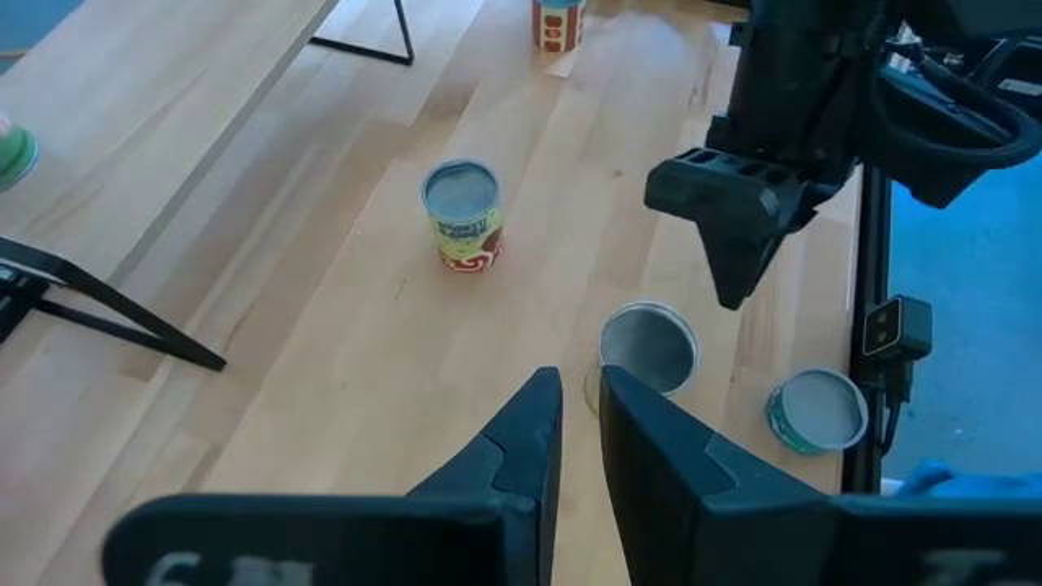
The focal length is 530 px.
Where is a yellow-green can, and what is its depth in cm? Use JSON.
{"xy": [461, 184], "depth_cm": 44.3}
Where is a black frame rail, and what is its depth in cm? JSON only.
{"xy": [35, 269], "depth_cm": 29.5}
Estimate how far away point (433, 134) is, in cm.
57.2
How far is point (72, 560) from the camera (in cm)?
38.7
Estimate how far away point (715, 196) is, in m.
0.208
